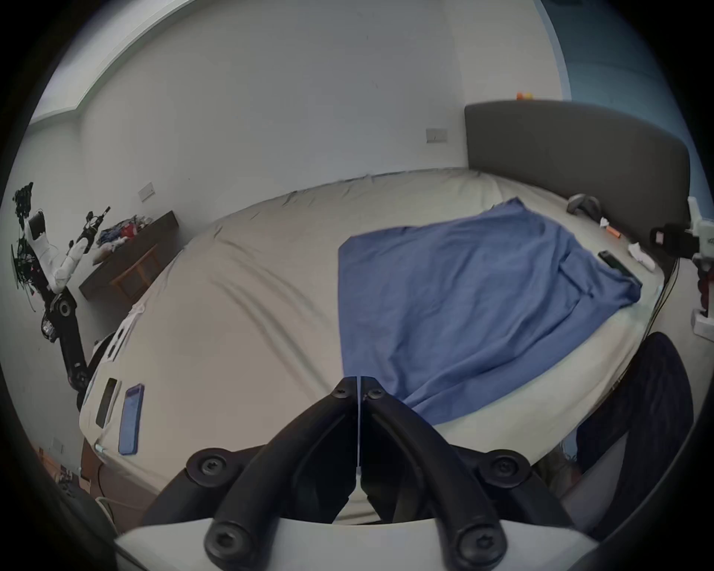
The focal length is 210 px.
Which of the two, the surface at (400, 138) or the surface at (183, 357), is further from the camera? Format: JSON
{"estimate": "surface at (400, 138)"}
Give the depth of the surface at (312, 131) relative to the camera. (Unit: cm) Format: JSON
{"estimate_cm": 104.9}
I want to know how far the surface at (222, 177) is from the camera. (Unit: cm) Format: JSON
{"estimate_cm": 108.3}
Does the surface at (264, 223) appear deeper in the image than the surface at (211, 389)? Format: JSON
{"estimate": true}
How far off is the surface at (293, 331) from whoever took this picture, in cm? Format: JSON
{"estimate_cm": 31.8}
How far apart, point to point, are the surface at (400, 138) and the surface at (312, 131), in cm? Format: JSON
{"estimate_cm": 56.5}
Straight-line distance, the surface at (211, 389) to the surface at (264, 223), in cm? Format: JSON
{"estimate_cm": 74.9}
